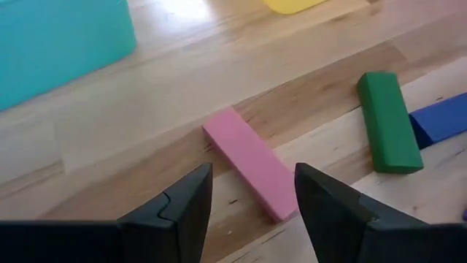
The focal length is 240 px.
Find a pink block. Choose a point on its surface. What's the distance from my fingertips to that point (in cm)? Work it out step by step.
Where the fingertips would meet: pixel (257, 175), depth ≈ 11.0 cm
Pink block: pixel (265, 172), depth ≈ 14.8 cm
Forward = object depth − fingertip depth = 14.8 − 11.0 = 3.8 cm
Right of the fingertips ≈ 0.9 cm
Down from the fingertips ≈ 0.5 cm
Total distance = √(forward² + right² + down²) = √(3.8² + 0.9² + 0.5²) = 3.9 cm
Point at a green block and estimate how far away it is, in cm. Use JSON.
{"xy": [391, 136], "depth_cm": 15.6}
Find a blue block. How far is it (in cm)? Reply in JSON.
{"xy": [438, 120], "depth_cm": 16.3}
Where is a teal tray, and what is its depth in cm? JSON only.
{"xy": [66, 36], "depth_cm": 15.6}
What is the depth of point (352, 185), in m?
0.157
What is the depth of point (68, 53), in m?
0.167
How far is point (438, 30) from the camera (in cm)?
21.8
